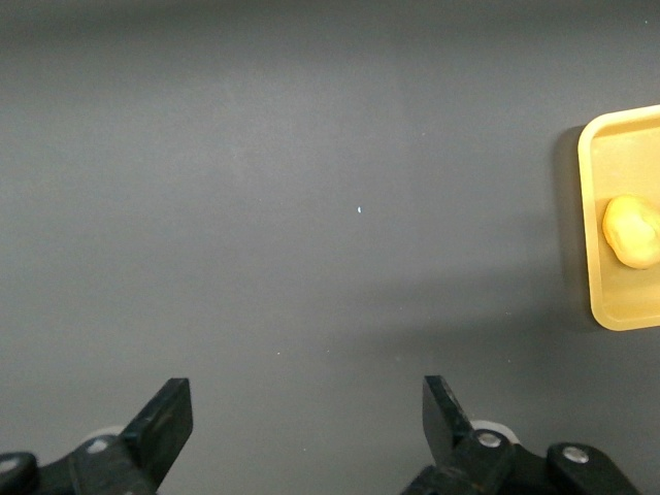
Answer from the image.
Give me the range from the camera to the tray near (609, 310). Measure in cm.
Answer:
51 cm
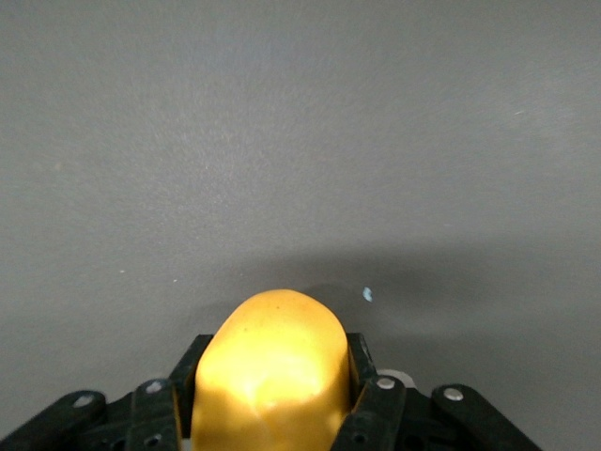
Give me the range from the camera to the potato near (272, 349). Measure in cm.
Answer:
12 cm
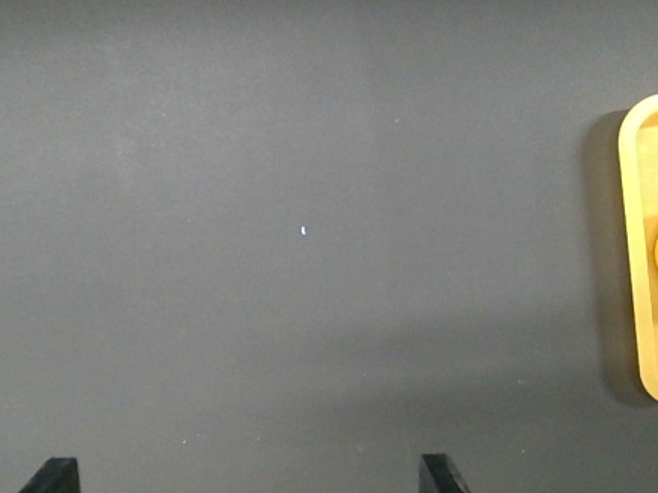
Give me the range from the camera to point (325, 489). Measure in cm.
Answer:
52 cm
